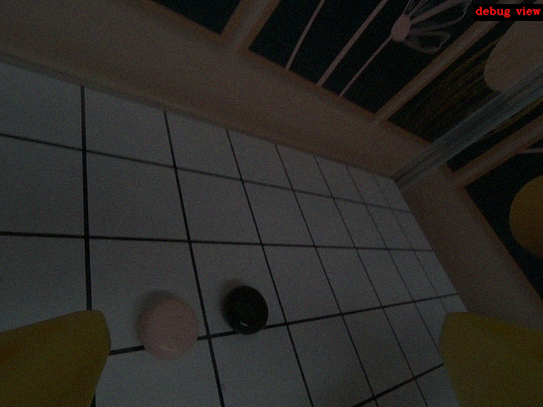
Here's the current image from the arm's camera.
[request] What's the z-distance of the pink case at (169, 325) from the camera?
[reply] approx. 274 mm
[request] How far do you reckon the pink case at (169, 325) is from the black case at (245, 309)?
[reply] approx. 80 mm
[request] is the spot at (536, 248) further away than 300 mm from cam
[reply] yes
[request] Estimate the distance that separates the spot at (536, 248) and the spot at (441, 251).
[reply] approx. 181 mm
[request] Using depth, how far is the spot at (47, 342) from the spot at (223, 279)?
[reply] approx. 291 mm
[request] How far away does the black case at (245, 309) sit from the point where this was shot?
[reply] approx. 329 mm
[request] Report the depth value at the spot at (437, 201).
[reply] approx. 819 mm
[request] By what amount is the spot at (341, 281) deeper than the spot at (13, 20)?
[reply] approx. 135 mm
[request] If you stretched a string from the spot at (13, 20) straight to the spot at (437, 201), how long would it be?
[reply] approx. 845 mm
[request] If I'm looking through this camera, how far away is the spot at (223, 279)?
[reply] approx. 357 mm
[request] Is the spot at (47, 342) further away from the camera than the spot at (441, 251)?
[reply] no
